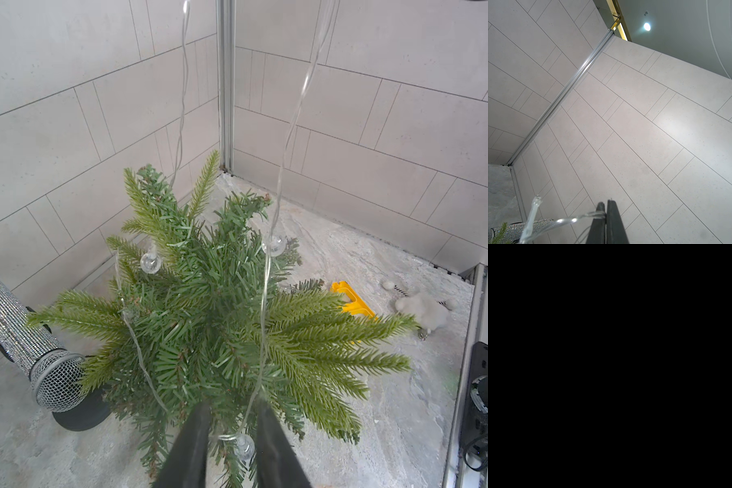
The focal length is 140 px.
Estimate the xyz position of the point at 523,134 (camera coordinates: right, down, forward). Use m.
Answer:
(-0.516, 0.071, 0.791)

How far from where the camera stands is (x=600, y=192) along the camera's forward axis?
20.16 inches

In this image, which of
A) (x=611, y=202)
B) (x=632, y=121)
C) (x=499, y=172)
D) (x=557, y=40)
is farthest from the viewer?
(x=499, y=172)

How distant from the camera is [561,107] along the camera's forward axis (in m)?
0.791

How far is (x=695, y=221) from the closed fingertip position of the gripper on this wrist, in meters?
0.418

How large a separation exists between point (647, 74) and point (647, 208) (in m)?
0.471

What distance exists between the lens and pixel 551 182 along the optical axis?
2.099 ft

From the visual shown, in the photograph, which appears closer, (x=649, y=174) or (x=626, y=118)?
(x=649, y=174)

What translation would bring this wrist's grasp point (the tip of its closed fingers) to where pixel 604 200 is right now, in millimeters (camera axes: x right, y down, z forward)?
(-19, 218, 402)

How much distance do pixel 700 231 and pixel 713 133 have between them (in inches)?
10.12

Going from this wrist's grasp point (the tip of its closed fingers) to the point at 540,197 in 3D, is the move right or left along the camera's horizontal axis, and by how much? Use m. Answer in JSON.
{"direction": "left", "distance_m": 0.334}

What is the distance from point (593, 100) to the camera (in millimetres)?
685

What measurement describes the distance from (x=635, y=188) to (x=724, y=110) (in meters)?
0.357

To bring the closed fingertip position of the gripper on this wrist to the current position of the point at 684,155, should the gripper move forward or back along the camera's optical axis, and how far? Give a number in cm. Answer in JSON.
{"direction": "forward", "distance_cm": 33.6}

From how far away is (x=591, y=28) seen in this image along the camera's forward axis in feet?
2.384

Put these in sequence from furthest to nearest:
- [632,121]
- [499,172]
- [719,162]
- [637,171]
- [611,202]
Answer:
[499,172] → [632,121] → [637,171] → [719,162] → [611,202]

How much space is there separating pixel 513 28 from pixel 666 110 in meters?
0.662

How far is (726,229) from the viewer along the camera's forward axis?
0.340 meters

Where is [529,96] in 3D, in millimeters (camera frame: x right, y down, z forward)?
(-423, -124, 709)

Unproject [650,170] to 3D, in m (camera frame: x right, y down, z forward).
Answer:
(0.138, 0.155, 0.458)

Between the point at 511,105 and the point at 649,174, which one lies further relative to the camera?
the point at 511,105

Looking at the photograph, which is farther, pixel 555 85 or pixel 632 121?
pixel 555 85

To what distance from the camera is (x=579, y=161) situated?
0.605 m

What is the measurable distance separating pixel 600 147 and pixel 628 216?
0.258 metres

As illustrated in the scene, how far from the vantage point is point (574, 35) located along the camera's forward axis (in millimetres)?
694

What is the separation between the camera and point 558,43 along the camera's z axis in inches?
26.45

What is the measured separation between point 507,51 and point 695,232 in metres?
0.887
